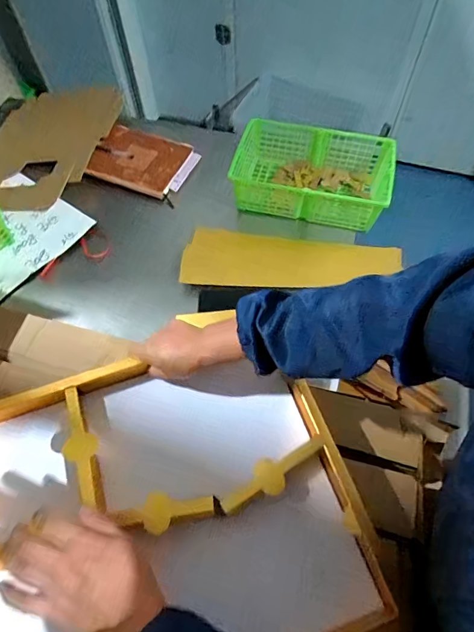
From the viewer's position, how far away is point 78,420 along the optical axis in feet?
1.725

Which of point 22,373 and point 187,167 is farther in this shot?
point 187,167

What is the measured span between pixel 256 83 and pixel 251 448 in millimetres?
1755

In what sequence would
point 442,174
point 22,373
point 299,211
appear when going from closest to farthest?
point 22,373
point 299,211
point 442,174

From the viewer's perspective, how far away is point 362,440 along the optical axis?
21.75 inches

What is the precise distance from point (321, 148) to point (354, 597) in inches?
33.89

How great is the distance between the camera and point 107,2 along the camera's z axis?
1604 mm

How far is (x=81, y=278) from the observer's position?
79.2 centimetres

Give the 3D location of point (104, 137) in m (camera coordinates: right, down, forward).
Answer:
(-0.323, -0.435, 0.953)

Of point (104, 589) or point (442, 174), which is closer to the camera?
point (104, 589)

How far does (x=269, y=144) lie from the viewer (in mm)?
921

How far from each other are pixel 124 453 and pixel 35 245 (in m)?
0.555

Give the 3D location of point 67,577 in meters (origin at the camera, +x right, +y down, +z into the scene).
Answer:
(-0.149, 0.231, 0.345)

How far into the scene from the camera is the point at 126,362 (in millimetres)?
545

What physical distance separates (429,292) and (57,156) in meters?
0.916

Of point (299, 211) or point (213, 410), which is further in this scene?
point (299, 211)

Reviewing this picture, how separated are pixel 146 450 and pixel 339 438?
0.269 meters

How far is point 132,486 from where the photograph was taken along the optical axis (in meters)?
0.515

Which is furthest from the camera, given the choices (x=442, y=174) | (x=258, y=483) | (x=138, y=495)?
(x=442, y=174)

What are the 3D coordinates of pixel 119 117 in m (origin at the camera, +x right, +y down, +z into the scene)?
(-0.299, -0.506, 0.995)

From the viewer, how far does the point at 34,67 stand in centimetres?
194.3

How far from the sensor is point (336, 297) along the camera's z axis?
14.93 inches

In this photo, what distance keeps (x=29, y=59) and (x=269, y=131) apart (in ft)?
5.621
